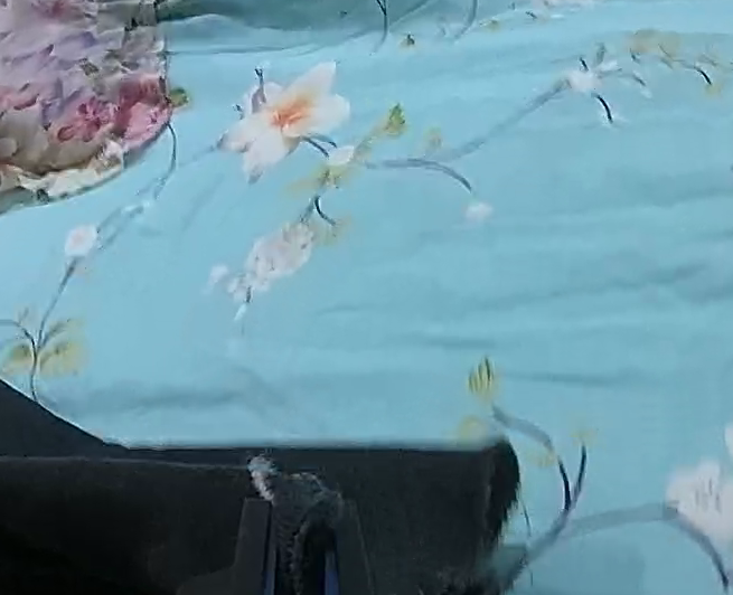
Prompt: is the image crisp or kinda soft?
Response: soft, a bit blurry

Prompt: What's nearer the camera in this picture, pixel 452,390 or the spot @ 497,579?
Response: Should be the spot @ 497,579.

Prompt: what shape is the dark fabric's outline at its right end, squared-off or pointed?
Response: squared-off, slightly rounded corner

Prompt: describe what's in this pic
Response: A gripper is at the edge of a piece of black fabric lying on a light blue floral-print cloth, with a bunched pink and purple floral fabric at the top left.

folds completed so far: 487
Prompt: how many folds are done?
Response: 487 folds

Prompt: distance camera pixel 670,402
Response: It's roughly 20.2 cm from the lens.

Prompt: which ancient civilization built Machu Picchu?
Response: the Inca

